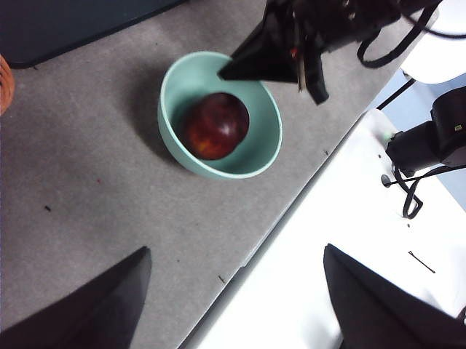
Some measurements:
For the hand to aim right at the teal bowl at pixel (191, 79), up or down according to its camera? up
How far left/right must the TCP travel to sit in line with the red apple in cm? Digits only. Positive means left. 2
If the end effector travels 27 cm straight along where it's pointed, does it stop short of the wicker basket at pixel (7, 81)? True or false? False.
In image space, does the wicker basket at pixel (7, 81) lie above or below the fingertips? Above.
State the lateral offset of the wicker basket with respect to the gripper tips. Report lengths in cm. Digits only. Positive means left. 15
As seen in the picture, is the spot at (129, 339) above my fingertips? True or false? False.
